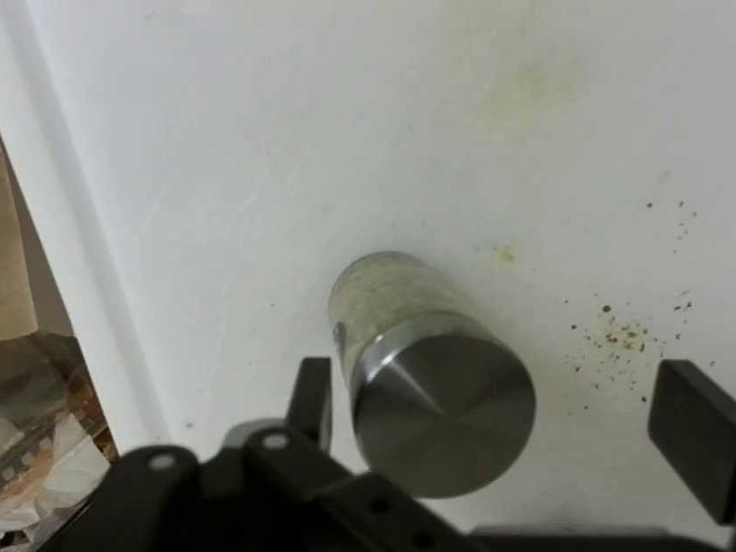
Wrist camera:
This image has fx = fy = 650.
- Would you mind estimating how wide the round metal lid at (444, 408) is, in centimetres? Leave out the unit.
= 4.5
